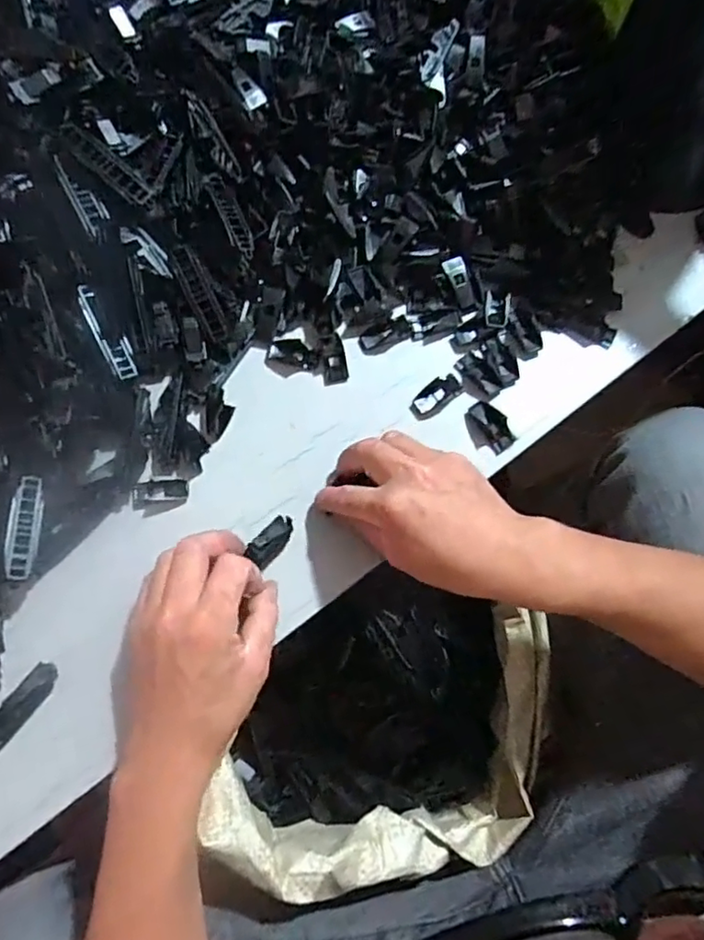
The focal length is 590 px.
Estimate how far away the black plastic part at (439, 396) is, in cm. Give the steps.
Edges: (414, 416), (457, 378)
Actual size ≈ 4.6 cm
Size in the image = sqrt((457 - 414)^2 + (416 - 378)^2) = 57 px
Distance from the camera = focal length * actual size / size in the image = 590 * 4.6 / 57 = 47.6 cm
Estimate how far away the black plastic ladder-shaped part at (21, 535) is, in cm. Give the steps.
Edges: (33, 476), (14, 581)
Actual size ≈ 7.6 cm
Size in the image = sqrt((33 - 14)^2 + (581 - 476)^2) = 107 px
Distance from the camera = focal length * actual size / size in the image = 590 * 7.6 / 107 = 41.9 cm
